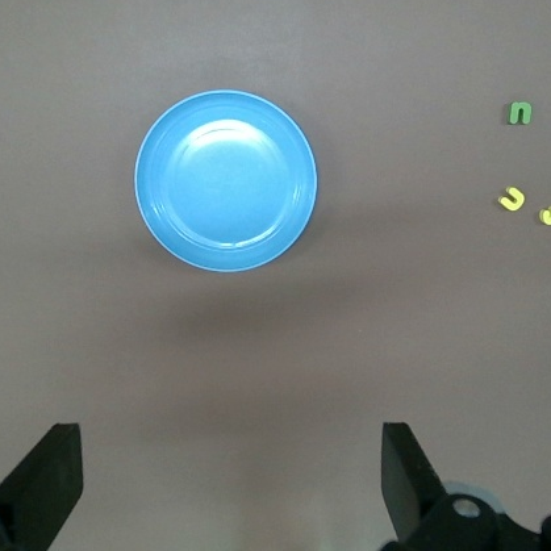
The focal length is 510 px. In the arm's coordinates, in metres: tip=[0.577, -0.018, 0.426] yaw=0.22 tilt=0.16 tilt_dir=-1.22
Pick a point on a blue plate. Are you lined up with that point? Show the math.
Blue plate: at (225, 163)
Spot straight below the gripper: (248, 205)
Error right in the picture: about -0.024 m
Error up in the picture: about 0.047 m
Picture right, in the arm's axes = (cos(yaw), sin(yaw)) = (cos(0.22), sin(0.22)) = (0.976, 0.218)
Picture up, in the arm's axes = (-sin(yaw), cos(yaw)) = (-0.218, 0.976)
Move = error right * picture right + error up * picture up = -0.024 * (0.976, 0.218) + 0.047 * (-0.218, 0.976) = (-0.034, 0.041) m
New position = tip + move = (0.577, -0.018) + (-0.034, 0.041) = (0.543, 0.023) m
Distance to move = sqrt((-0.034)^2 + 0.041^2) = 0.053 m
Lined up (within 0.02 m)? 0.053 >= 0.02, so no
